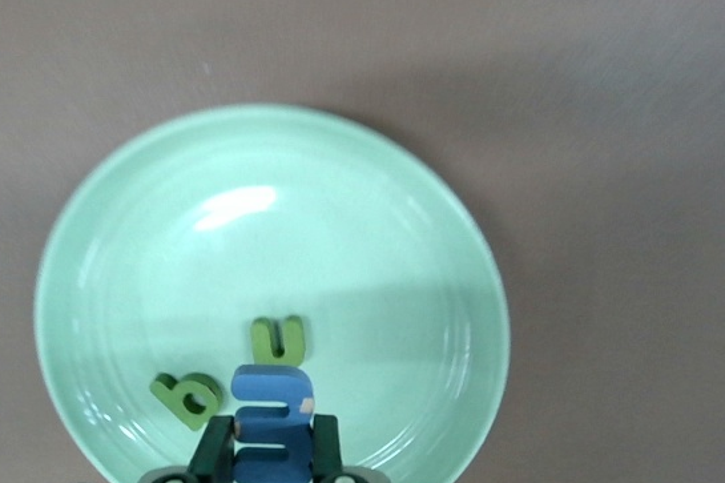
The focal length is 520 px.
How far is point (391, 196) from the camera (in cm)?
20.5
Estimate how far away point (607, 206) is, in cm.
21.2
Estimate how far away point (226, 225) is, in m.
0.225
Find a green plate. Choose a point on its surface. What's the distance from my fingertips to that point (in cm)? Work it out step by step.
Where the fingertips would meet: pixel (271, 464), depth ~ 16.4 cm
Green plate: pixel (236, 216), depth ~ 22.4 cm
Ahead = object depth - fingertip depth = 22.4 - 16.4 = 6.0 cm
Right of the fingertips ~ -1.9 cm
Down from the fingertips ~ -8.5 cm
Total distance = sqrt(ahead**2 + right**2 + down**2) = sqrt(6.0**2 + (-1.9)**2 + (-8.5)**2) = 10.6 cm
